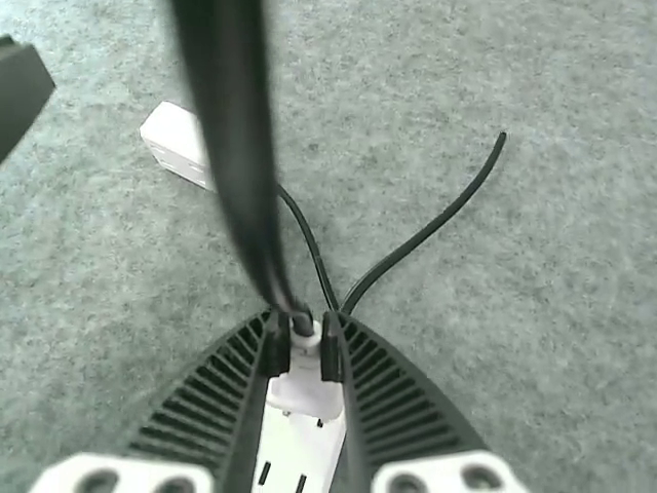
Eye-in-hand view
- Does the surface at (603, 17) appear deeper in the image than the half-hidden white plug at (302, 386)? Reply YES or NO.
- YES.
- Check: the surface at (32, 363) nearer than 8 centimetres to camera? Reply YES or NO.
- NO.
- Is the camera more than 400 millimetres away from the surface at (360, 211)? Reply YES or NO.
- NO.
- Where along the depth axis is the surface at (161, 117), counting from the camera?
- It's about 21.0 centimetres away.
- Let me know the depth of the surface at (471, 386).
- That's 17.6 centimetres.
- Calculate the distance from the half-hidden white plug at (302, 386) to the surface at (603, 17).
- ~28.3 centimetres
